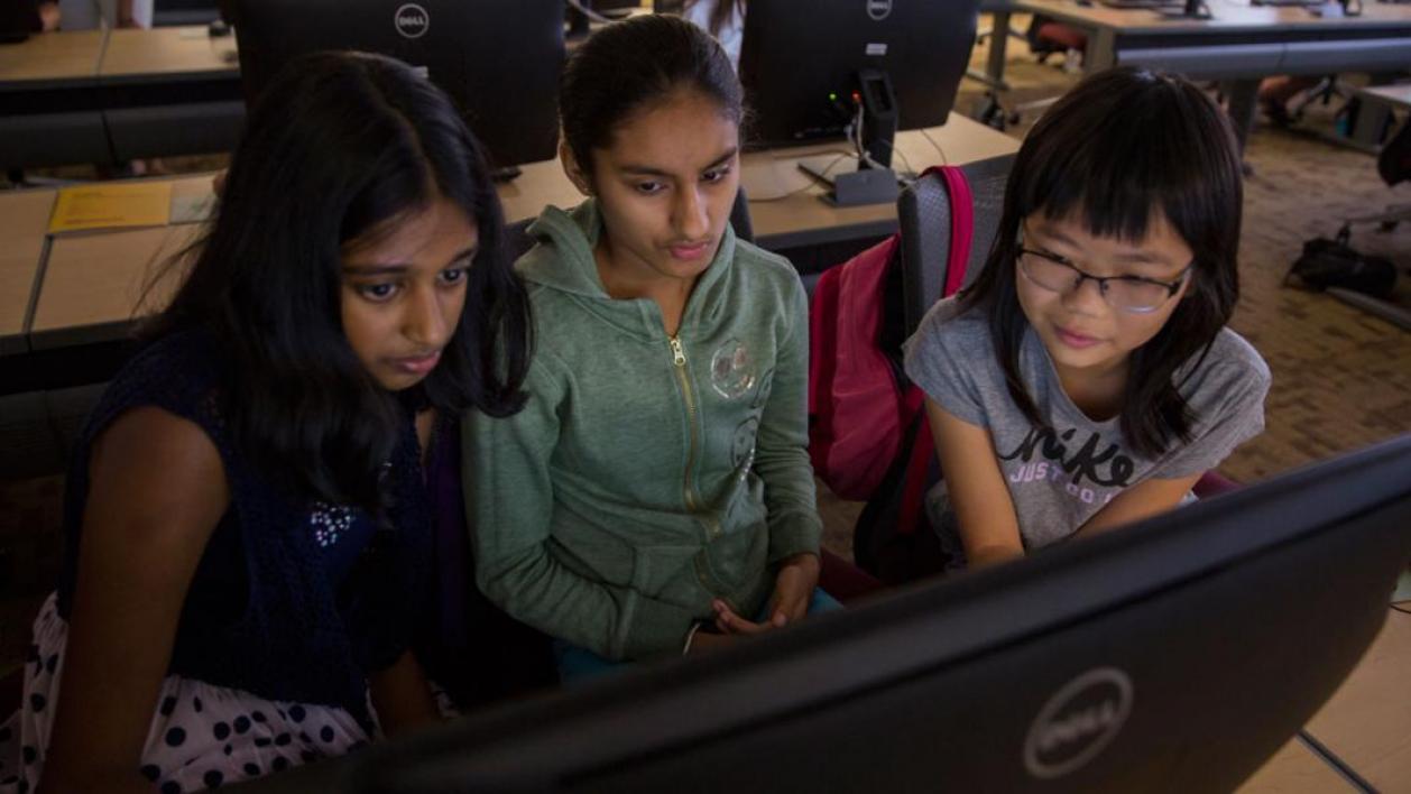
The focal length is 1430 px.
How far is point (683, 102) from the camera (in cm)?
140.2
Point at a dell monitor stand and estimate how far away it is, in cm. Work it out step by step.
Pixel: (865, 147)
Opposite edges: (848, 206), (881, 70)
Size in the image = √((881 - 848)² + (206 - 70)²) = 140 px
Real size ≈ 21.1 cm
Depth = focal length × real size / size in the image = 1430 × 21.1 / 140 = 215.5 cm
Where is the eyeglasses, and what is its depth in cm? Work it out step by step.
Pixel: (1106, 285)
Opposite edges: (1018, 266), (1173, 296)
Size in the image = √((1173 - 1018)² + (296 - 266)²) = 158 px
Real size ≈ 14.7 cm
Depth = focal length × real size / size in the image = 1430 × 14.7 / 158 = 133.0 cm
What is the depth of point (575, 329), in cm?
142.3
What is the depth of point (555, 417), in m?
1.433
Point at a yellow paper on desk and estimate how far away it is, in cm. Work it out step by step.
Pixel: (112, 206)
Opposite edges: (49, 218), (171, 199)
Size in the image = √((171 - 49)² + (218 - 199)²) = 123 px
Real size ≈ 17.3 cm
Depth = focal length × real size / size in the image = 1430 × 17.3 / 123 = 201.1 cm
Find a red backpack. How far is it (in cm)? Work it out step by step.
Pixel: (870, 365)
Opposite edges: (842, 497), (930, 169)
Size in the image = √((930 - 842)² + (497 - 169)²) = 340 px
Real size ≈ 38.4 cm
Depth = focal length × real size / size in the image = 1430 × 38.4 / 340 = 161.5 cm
